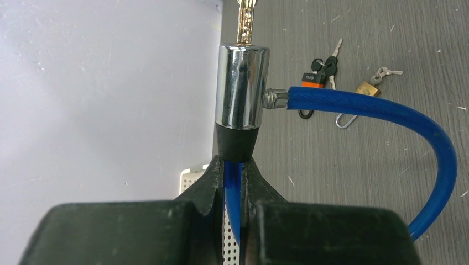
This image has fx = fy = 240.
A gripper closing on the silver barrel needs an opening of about 0.9 inches.
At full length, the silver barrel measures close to 1.5 inches.
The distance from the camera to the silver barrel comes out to 4.2 inches.
